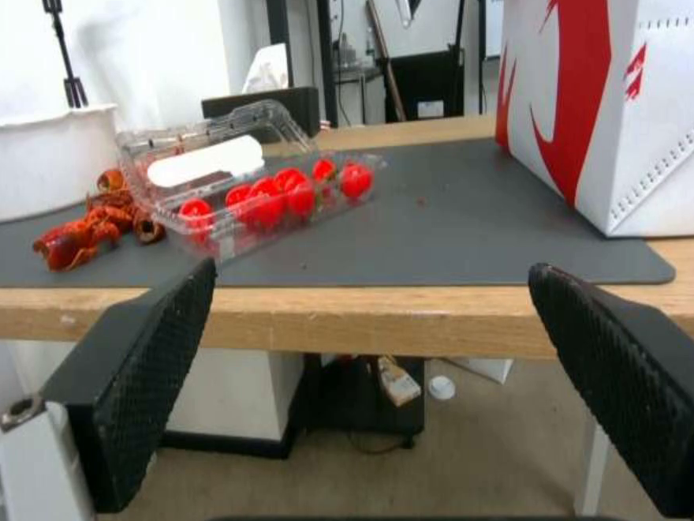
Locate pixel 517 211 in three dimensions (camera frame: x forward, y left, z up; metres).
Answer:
(0.311, -0.138, 0.030)

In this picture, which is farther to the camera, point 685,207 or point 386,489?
point 386,489

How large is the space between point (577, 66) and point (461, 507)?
3.253 feet

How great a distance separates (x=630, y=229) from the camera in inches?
9.66

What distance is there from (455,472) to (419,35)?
2.363 metres

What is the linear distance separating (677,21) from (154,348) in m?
0.279

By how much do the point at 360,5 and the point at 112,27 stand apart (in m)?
2.225

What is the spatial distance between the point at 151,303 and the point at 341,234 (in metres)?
0.229

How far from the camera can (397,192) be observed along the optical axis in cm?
39.2

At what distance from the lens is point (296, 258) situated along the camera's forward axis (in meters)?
0.281

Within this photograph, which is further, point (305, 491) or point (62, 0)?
point (305, 491)

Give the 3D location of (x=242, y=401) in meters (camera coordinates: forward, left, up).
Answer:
(1.222, 0.332, -0.337)

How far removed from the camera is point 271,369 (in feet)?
3.864

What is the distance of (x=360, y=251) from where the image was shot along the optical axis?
0.281 m

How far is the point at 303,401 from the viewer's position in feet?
4.374

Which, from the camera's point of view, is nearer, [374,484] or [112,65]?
[112,65]

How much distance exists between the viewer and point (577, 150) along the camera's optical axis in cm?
27.1

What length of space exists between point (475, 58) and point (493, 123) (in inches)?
94.00

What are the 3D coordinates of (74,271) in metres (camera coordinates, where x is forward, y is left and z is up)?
(0.309, 0.223, -0.007)

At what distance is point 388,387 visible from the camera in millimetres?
1323

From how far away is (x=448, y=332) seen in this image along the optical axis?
0.685ft

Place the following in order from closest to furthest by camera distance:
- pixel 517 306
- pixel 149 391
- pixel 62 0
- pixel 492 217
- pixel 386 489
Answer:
pixel 149 391, pixel 517 306, pixel 492 217, pixel 62 0, pixel 386 489

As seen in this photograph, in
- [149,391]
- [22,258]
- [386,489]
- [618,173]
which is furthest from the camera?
[386,489]
